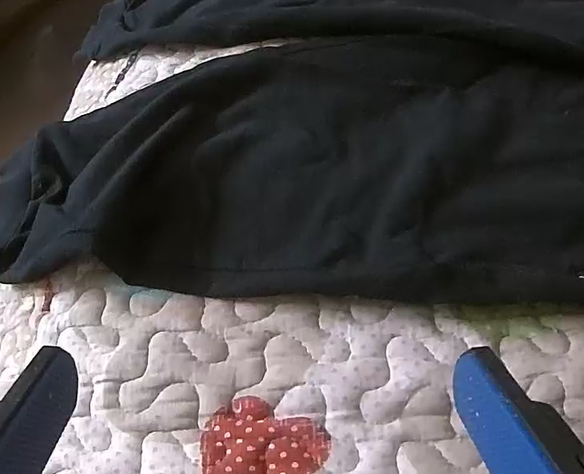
Query: depth from camera for the surface at (x=318, y=69)
I need it in mm. Roughly is fine. Don't use digits.
Result: two hundred eighty-three millimetres
Query: depth from camera for the quilted bedspread at (x=269, y=355)
I need it in mm. Roughly is fine. Don't use digits.
Result: one hundred ninety-one millimetres
Query: depth from camera for the surface at (x=396, y=191)
I need it in mm. Roughly is fine. Don't use digits.
Result: two hundred twenty-five millimetres
Query: depth from camera for the surface at (x=225, y=394)
I need it in mm. Roughly is fine. Don't use digits.
Result: one hundred eighty-one millimetres
